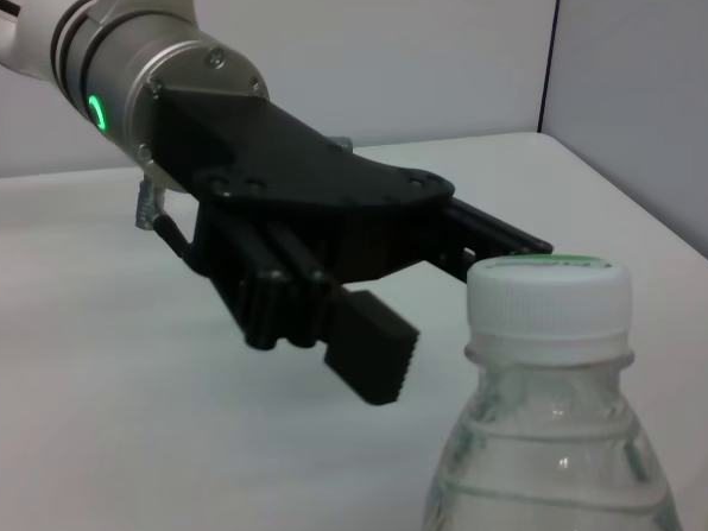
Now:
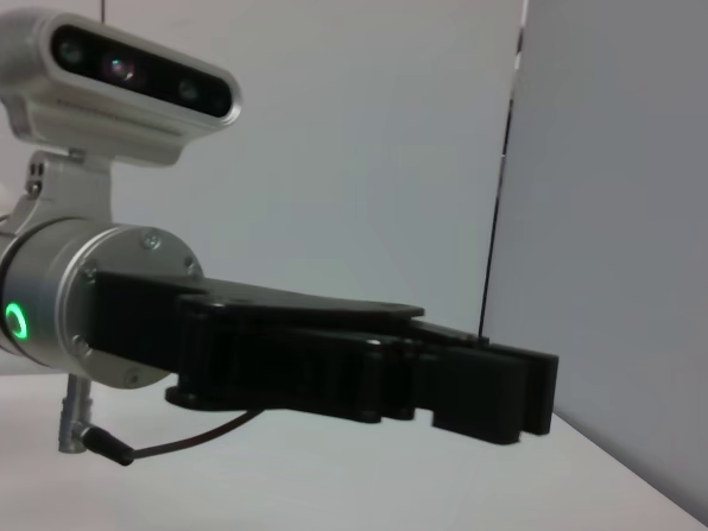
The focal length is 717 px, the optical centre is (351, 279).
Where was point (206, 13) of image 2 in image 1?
out of view
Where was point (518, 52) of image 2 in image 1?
out of view
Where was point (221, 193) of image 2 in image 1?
out of view
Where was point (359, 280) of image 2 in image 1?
[410, 72]
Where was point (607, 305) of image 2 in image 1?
[664, 90]
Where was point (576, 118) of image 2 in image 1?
out of view
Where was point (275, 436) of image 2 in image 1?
hidden
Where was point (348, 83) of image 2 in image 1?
out of view
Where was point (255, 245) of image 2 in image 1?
[303, 40]
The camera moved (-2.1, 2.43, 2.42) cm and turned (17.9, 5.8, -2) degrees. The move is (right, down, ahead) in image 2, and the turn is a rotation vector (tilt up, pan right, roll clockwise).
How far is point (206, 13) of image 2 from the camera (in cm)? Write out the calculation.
In image 1: out of view, so can't triangulate
Estimated depth: about 63.7 cm
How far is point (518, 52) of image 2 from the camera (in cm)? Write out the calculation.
In image 1: out of view, so can't triangulate
Estimated depth: about 73.2 cm
